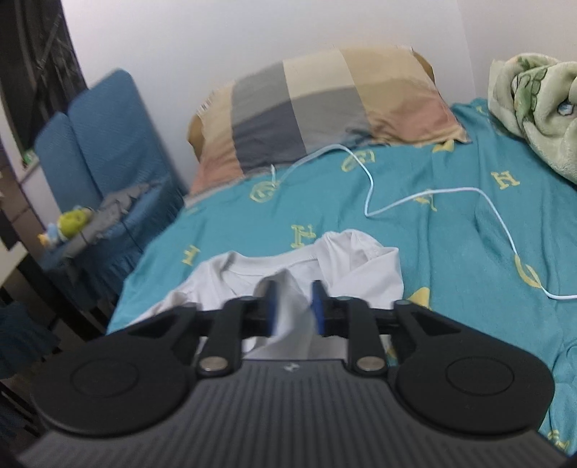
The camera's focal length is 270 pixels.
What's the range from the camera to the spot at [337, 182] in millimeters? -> about 462 mm
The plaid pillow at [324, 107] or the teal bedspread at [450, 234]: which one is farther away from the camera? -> the plaid pillow
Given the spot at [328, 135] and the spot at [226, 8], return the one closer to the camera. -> the spot at [328, 135]
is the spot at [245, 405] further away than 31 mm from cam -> yes
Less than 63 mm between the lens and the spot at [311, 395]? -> yes
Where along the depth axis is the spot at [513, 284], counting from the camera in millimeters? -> about 202 mm
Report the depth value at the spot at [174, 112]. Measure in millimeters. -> about 904 mm
